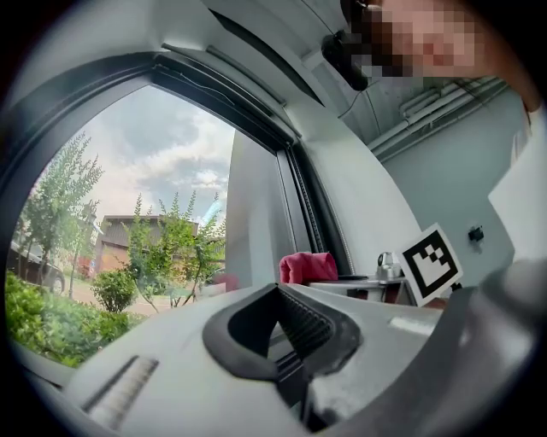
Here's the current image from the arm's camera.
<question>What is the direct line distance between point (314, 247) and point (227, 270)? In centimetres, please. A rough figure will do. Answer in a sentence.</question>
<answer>As the crow flies, point (314, 247) to point (227, 270) is 81 cm.</answer>
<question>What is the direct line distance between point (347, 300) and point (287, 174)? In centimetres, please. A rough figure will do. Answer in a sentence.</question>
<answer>As the crow flies, point (347, 300) to point (287, 174) is 51 cm.</answer>
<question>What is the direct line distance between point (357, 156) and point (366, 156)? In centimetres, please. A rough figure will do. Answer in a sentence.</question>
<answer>As the crow flies, point (357, 156) to point (366, 156) is 3 cm.</answer>
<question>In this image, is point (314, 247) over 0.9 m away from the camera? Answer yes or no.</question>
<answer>No.</answer>
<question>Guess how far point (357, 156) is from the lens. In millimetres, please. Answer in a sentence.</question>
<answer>Point (357, 156) appears at a camera distance of 396 mm.</answer>
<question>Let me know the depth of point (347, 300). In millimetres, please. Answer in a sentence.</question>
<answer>Seen from the camera, point (347, 300) lies at a depth of 70 mm.</answer>
